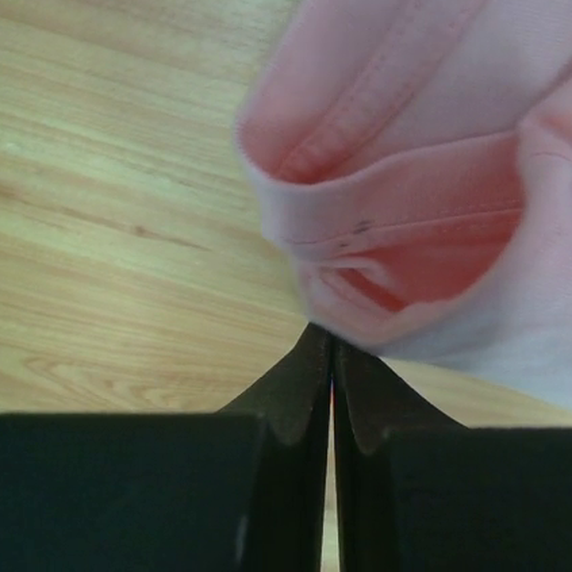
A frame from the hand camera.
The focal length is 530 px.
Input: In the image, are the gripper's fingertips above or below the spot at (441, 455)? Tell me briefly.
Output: The gripper's fingertips appear above the spot at (441, 455) in the image.
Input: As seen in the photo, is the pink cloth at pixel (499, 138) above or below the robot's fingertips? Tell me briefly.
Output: The pink cloth at pixel (499, 138) appears above the robot's fingertips in the photo.
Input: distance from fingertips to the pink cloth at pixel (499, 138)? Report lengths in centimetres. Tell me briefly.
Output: Approximately 7.0 cm.
